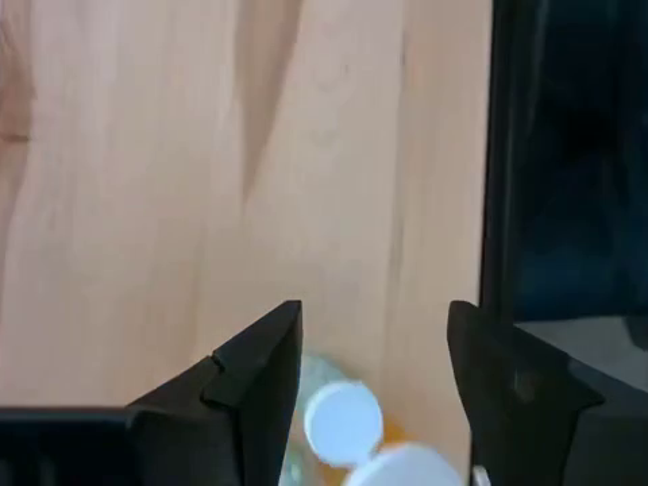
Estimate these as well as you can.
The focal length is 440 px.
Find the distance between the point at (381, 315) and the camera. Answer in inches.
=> 8.8 inches.
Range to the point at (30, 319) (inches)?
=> 7.4 inches.
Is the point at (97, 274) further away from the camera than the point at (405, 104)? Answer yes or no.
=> No.
